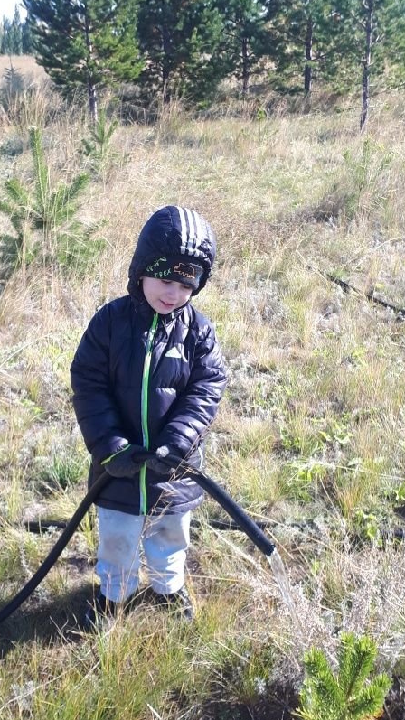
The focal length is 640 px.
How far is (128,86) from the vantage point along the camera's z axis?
48.3ft

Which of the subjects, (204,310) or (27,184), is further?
(27,184)

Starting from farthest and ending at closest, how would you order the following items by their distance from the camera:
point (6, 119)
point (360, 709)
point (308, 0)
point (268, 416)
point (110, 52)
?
point (308, 0)
point (110, 52)
point (6, 119)
point (268, 416)
point (360, 709)

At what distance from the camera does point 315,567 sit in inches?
101

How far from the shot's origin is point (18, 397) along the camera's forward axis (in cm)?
379

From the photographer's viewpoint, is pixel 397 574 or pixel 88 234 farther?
pixel 88 234

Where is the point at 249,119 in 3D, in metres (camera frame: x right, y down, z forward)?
(0.97, -4.99, 13.26)

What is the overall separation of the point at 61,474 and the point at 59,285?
216 centimetres

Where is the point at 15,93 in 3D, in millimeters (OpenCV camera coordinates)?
(-3817, -5458, 13147)

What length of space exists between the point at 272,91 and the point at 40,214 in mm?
12436

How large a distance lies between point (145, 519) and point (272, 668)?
0.65 metres

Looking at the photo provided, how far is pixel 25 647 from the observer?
7.24ft

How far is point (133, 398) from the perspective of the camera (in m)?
2.24

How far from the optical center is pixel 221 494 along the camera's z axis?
1.92 metres

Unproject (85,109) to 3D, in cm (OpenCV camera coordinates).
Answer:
(-209, -448, 1146)

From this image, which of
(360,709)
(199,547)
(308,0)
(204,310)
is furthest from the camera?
(308,0)

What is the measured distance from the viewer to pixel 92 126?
9303 millimetres

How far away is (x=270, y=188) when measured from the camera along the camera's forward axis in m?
8.17

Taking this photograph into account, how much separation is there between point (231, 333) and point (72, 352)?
1.13 m

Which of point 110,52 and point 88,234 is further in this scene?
point 110,52

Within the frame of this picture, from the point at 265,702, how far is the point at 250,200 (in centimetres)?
620

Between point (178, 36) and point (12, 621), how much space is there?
13.6m

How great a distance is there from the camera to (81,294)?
4.77 meters
